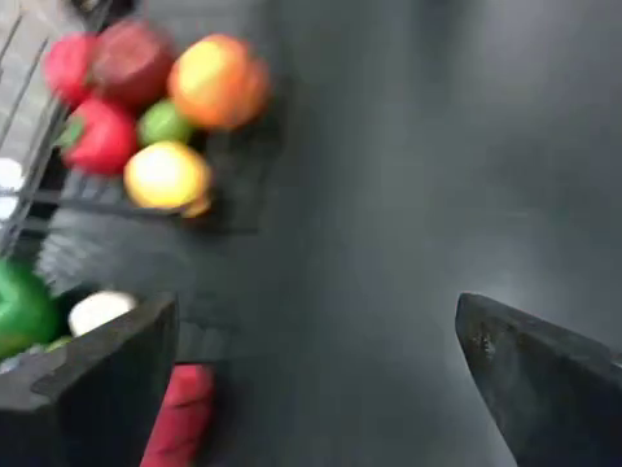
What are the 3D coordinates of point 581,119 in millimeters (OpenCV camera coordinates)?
(195, -82, 317)

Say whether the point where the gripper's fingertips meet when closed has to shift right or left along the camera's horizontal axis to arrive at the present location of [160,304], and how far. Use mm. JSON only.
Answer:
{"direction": "left", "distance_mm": 37}

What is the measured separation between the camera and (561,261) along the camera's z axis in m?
0.29

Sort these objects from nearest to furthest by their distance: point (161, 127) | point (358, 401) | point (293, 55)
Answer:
point (358, 401) < point (161, 127) < point (293, 55)

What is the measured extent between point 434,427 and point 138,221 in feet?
0.98

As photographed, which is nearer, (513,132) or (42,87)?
(513,132)

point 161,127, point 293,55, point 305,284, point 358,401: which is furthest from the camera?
point 293,55

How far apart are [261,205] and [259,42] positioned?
17.7cm

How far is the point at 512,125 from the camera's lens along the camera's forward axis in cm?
32.8

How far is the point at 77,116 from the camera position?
35.4 centimetres

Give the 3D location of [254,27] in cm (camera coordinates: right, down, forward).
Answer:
(-5.8, -20.8, 42.2)

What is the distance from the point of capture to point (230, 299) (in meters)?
0.34

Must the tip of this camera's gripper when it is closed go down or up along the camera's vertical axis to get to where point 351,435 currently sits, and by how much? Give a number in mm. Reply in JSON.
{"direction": "down", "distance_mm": 116}

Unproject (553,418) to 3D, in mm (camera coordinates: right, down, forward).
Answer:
(43, 33, 76)

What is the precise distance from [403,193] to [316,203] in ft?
0.23

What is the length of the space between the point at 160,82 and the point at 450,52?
0.811 feet

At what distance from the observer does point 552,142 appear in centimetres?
31.7

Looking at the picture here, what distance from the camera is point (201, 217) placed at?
0.37 meters

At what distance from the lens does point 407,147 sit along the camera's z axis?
34.3 cm

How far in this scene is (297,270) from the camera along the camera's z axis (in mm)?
331

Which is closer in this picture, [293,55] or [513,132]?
[513,132]

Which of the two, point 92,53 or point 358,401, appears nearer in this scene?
point 358,401

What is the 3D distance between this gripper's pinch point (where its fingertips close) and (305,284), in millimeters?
217

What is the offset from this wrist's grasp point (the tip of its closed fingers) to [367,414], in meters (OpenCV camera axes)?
(0.035, 0.103, 0.177)

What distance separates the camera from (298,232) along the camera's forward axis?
1.119ft

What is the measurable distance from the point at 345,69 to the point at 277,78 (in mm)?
64

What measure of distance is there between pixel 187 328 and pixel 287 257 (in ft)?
0.33
